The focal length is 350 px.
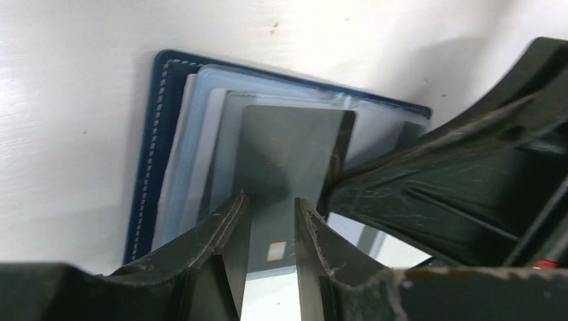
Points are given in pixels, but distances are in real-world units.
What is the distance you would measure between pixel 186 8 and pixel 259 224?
96 millimetres

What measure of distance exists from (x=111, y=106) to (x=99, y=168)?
0.076 feet

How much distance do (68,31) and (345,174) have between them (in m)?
0.127

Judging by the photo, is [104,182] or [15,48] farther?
[104,182]

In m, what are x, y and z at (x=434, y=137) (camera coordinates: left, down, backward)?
(-0.069, -0.010, -0.163)

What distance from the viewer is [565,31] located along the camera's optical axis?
0.262m

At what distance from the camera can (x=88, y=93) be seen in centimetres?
11.5

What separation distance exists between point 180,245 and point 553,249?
147 millimetres

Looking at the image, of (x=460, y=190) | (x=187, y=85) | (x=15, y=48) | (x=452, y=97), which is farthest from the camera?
(x=452, y=97)

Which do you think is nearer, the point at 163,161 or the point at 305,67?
the point at 163,161

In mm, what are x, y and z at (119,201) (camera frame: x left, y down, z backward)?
(64, 16, -135)

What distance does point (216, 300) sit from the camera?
0.289 feet

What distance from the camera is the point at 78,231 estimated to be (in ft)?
0.430

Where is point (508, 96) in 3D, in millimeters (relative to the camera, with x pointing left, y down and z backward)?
(-99, -28, -155)

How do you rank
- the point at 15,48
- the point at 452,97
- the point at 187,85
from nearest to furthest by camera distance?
1. the point at 15,48
2. the point at 187,85
3. the point at 452,97

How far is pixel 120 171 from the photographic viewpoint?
5.15 inches

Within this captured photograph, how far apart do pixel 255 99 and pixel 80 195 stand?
74 mm

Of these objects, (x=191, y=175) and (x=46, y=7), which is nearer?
(x=46, y=7)

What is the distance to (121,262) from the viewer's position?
0.146 metres

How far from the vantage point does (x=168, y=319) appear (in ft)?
0.177

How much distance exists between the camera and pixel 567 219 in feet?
0.448

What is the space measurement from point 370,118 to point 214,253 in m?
0.119

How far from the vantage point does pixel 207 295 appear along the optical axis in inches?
3.03
